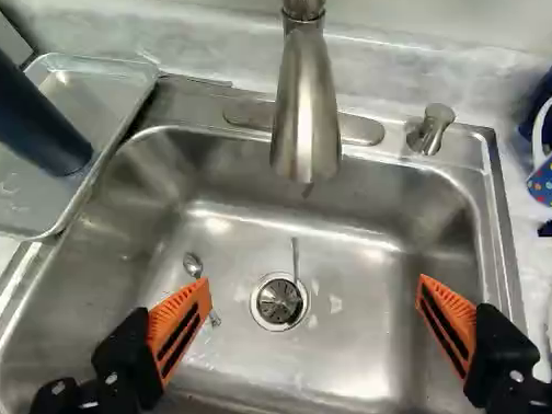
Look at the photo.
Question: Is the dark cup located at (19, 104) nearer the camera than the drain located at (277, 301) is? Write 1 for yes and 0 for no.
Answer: 1

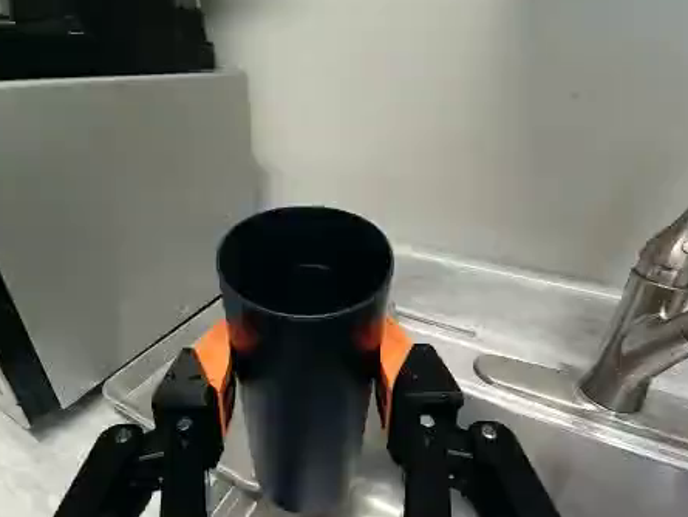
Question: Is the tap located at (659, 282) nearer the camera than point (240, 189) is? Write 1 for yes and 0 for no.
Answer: 1

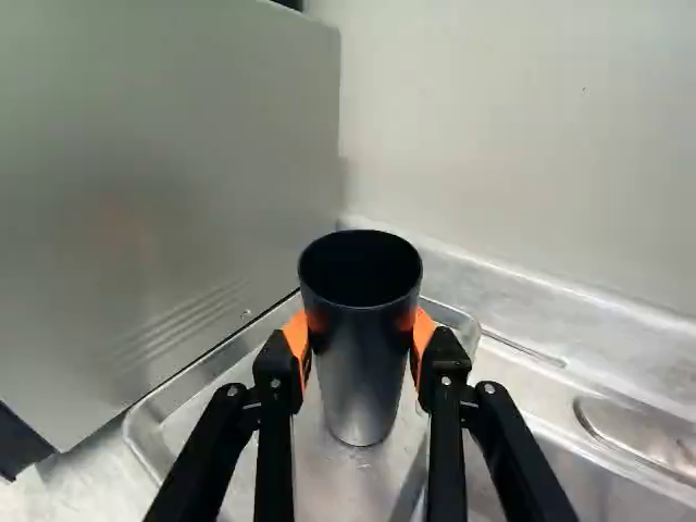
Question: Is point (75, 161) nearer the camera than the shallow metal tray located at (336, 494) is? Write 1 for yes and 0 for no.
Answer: 1

